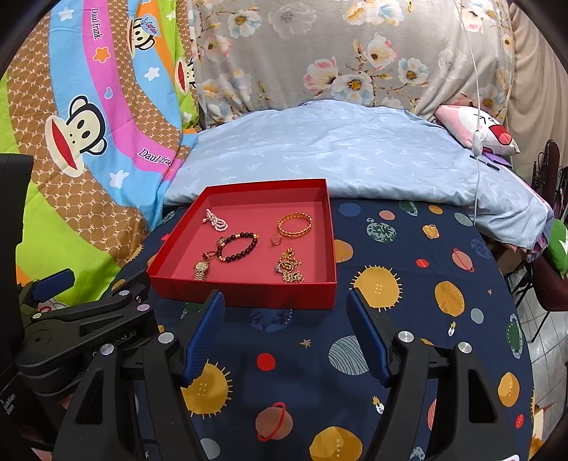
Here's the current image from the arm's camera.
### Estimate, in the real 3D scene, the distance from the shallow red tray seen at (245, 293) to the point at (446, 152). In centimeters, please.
About 78.9 centimeters

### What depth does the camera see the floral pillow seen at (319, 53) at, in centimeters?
About 75.6 centimeters

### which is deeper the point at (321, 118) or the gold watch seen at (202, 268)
The point at (321, 118)

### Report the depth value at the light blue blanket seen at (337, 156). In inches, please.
About 20.4 inches

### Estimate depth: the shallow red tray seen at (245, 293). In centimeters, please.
About 23.4 centimeters

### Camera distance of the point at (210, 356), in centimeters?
About 20.9 centimeters

